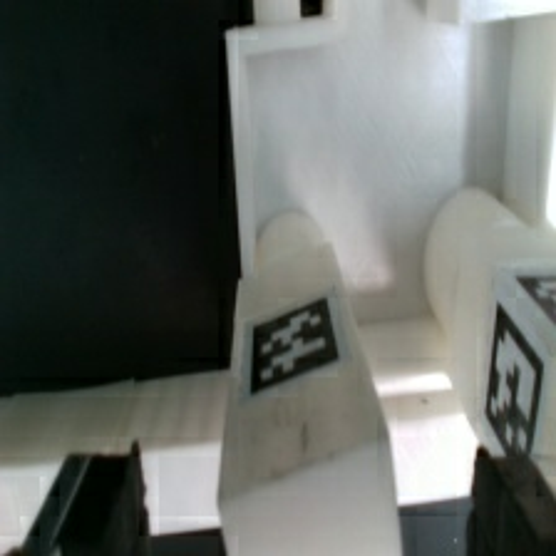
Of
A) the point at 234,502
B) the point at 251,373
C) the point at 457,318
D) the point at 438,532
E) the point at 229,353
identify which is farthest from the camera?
the point at 438,532

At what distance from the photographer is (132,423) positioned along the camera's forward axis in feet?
0.485

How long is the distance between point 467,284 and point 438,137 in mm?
38

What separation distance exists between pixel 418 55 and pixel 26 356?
0.166 metres

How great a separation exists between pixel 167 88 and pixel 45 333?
2.99 inches

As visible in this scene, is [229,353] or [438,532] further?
[438,532]

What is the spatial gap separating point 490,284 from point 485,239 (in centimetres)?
1.4

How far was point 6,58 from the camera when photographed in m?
0.136

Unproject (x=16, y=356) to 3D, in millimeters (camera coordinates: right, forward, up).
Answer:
(-108, 160, -19)

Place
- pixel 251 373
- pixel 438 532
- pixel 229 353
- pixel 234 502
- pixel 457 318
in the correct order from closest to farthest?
pixel 234 502 → pixel 251 373 → pixel 457 318 → pixel 229 353 → pixel 438 532

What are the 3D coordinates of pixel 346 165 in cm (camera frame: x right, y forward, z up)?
(2.4, 14.7, 2.3)

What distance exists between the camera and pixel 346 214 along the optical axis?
0.150 metres

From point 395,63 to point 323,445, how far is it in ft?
0.320

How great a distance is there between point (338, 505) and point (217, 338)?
98mm

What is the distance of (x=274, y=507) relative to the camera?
0.227ft

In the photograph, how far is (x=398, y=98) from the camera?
14.2 cm

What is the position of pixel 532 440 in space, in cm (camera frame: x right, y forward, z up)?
(5.9, 9.3, -2.2)

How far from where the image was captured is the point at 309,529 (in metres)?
0.070

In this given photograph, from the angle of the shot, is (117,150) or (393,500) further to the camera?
(117,150)

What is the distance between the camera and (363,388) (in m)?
0.077

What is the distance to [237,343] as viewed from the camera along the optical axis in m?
0.102

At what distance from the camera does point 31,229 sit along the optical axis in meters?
0.149

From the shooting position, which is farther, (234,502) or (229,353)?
(229,353)
